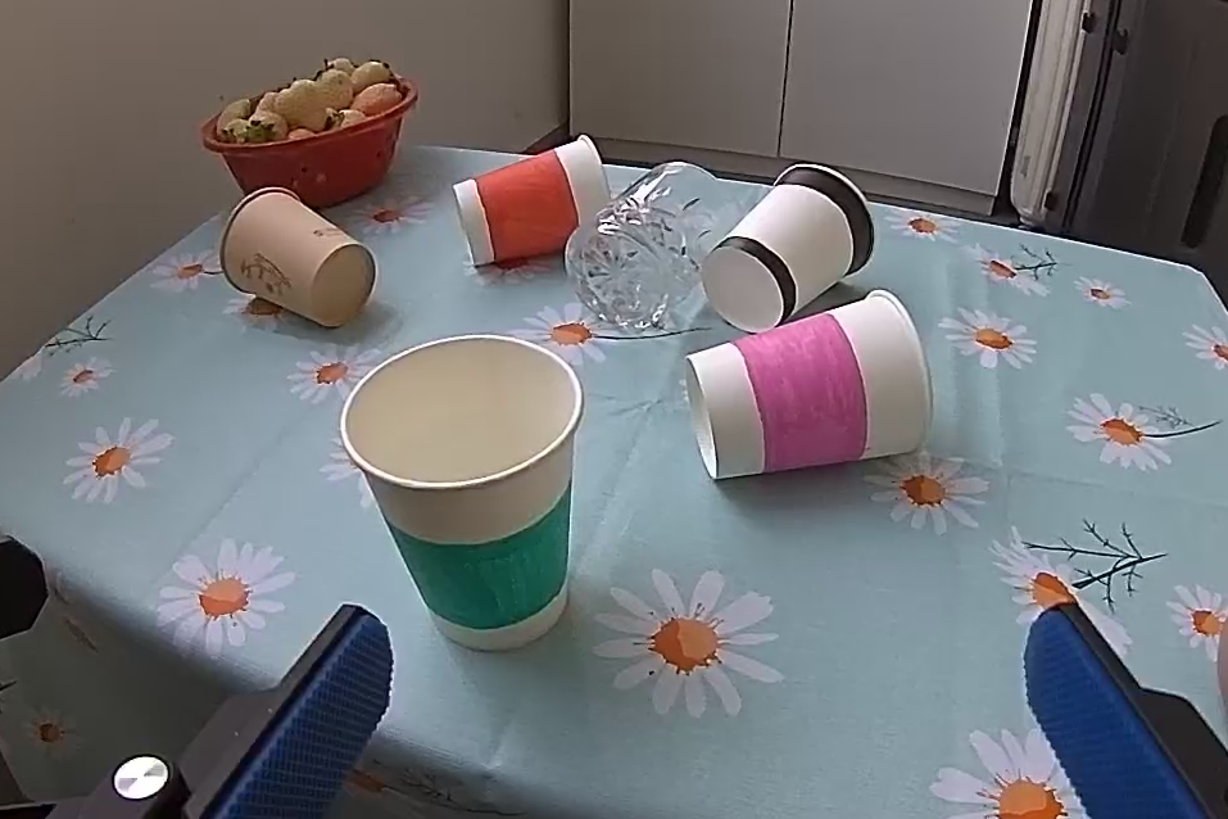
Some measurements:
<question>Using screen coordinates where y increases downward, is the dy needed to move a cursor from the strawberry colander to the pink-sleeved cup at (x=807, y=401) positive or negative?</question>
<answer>Positive</answer>
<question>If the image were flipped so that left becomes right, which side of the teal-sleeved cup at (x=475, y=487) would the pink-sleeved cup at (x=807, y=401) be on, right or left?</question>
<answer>Left</answer>
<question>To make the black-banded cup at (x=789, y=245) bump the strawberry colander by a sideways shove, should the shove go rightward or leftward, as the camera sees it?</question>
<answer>Leftward</answer>
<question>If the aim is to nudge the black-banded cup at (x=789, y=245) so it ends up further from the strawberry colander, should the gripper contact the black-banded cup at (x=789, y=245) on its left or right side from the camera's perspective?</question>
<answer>Left</answer>
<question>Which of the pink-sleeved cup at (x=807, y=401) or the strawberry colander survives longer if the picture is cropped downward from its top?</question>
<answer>The pink-sleeved cup</answer>
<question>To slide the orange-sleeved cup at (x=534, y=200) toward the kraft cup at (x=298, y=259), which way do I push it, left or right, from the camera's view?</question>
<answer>Left</answer>
